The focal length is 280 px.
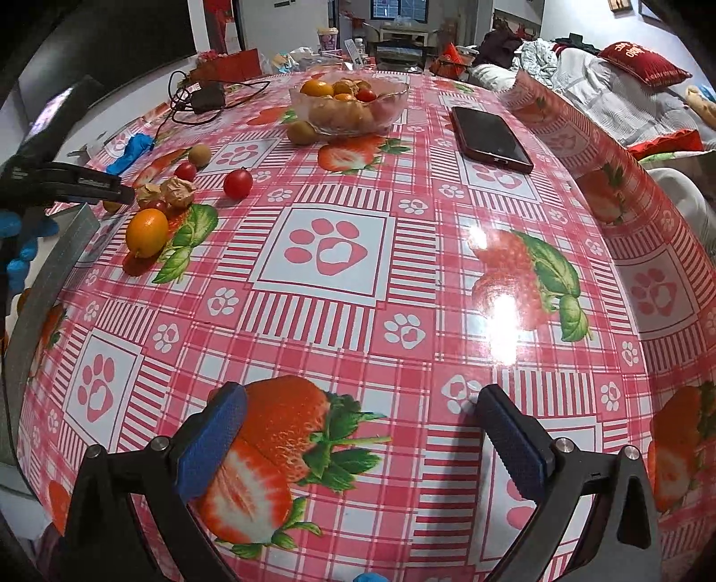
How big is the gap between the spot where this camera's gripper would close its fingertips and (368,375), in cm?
1.3

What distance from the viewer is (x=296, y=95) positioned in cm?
20.9

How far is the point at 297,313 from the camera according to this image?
13.3 cm

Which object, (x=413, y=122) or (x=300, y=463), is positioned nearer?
(x=300, y=463)

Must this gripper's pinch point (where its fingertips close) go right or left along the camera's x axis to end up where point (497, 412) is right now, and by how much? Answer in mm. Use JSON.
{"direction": "right", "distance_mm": 49}

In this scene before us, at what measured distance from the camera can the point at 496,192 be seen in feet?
0.634

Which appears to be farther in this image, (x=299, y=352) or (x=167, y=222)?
(x=167, y=222)

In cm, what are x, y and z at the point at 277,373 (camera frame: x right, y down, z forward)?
(-3.7, 3.0, 11.7)

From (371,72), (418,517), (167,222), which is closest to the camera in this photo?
(418,517)

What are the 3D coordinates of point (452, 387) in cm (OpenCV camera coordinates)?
(4.1, 3.6, 11.4)

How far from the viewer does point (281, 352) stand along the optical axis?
122mm

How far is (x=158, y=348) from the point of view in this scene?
0.121m

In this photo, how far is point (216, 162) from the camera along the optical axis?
0.749 ft

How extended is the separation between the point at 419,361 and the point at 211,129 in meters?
0.401

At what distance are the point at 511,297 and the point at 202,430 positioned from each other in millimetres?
157

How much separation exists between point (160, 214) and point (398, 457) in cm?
20.6

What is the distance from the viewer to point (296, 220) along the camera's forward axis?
17.0 centimetres

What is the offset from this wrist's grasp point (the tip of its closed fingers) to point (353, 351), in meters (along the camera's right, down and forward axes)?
(-0.004, -0.016, -0.006)

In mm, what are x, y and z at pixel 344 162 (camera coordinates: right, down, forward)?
(-13, -120, 210)

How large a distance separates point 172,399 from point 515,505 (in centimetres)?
16.7

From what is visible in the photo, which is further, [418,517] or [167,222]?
[167,222]

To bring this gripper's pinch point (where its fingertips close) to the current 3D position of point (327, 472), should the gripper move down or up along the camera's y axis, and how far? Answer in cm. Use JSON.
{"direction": "down", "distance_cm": 3.0}

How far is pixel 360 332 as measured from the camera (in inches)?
5.07

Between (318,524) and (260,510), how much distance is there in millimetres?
24

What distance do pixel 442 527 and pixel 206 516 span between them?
0.099 meters

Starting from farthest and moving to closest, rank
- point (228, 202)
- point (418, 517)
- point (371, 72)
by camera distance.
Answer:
point (371, 72), point (228, 202), point (418, 517)

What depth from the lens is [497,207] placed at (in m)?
0.181
